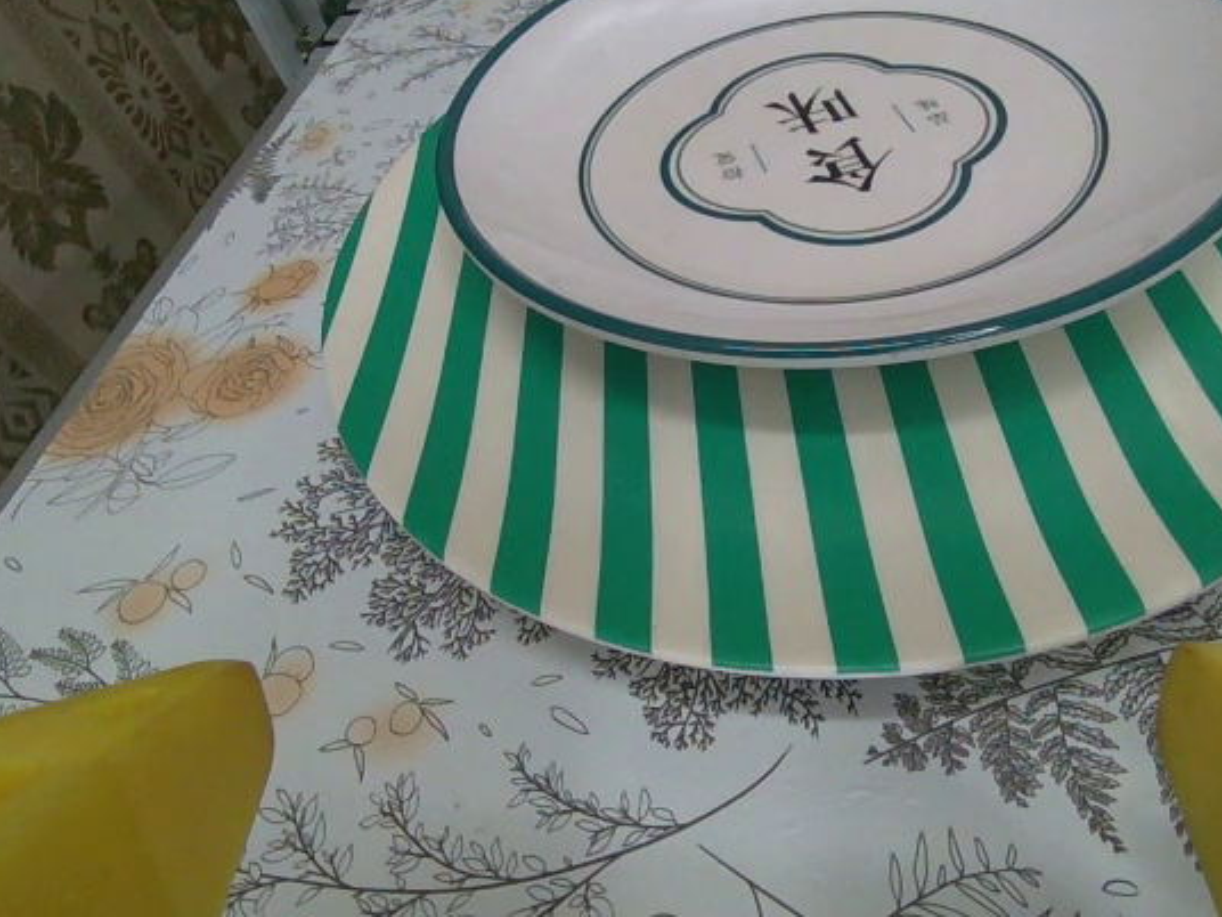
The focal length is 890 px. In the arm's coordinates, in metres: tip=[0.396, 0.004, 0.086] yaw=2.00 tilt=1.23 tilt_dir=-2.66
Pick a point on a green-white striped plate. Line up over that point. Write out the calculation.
Green-white striped plate: pixel (865, 530)
Where the gripper would land: (775, 879)
Offset right in the image ≈ 0.022 m
Offset up in the image ≈ 0.050 m
Image right, in the arm's axes = (cos(yaw), sin(yaw)) = (cos(2.00), sin(2.00)) = (-0.416, 0.909)
Image up, in the arm's axes = (-sin(yaw), cos(yaw)) = (-0.909, -0.416)
Move = offset right × image right + offset up × image up = 0.022 × (-0.416, 0.909) + 0.050 × (-0.909, -0.416) = (-0.055, -0.001) m
New position = tip + move = (0.396, 0.004) + (-0.055, -0.001) = (0.341, 0.003) m
Distance to move = √((-0.055)² + (-0.001)²) = 0.055 m
Lined up already (within 0.02 m)? 0.055 ≥ 0.02, so no
